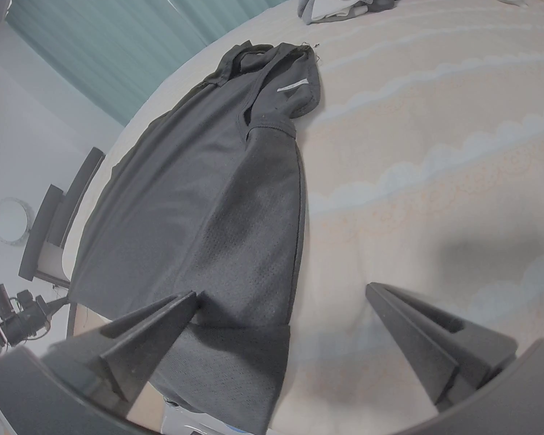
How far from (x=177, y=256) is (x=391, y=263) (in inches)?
6.02

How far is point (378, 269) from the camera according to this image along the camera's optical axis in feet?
0.26

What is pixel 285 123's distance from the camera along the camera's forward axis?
13.1cm

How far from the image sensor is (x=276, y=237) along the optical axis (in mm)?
105

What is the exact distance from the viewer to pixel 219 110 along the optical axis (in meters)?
0.21

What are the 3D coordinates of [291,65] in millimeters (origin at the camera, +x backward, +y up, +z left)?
(-177, 176, -22)

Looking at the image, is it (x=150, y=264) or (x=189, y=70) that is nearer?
(x=150, y=264)

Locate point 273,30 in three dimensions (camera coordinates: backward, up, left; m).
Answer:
(-0.324, 0.450, -0.002)

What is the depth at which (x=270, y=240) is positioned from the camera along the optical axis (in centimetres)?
10.5

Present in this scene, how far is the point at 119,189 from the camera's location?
0.31 m

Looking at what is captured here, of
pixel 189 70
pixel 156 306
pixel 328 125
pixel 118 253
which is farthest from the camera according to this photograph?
pixel 189 70

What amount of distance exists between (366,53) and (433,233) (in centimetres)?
18.8

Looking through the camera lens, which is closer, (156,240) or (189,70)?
(156,240)

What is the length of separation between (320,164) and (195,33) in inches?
71.10

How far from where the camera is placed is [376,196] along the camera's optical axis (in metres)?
0.09

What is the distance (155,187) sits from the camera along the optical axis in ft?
0.74

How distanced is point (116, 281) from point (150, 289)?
9.9 centimetres

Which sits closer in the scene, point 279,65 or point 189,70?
point 279,65

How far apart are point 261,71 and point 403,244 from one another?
0.23 m

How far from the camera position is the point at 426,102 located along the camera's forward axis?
0.294ft

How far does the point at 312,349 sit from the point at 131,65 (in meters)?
2.32

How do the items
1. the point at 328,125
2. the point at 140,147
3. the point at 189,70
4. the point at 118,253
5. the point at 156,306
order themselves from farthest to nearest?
the point at 189,70 > the point at 140,147 > the point at 118,253 > the point at 328,125 > the point at 156,306

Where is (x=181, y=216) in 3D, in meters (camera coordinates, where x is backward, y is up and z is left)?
(-0.168, -0.001, 0.085)
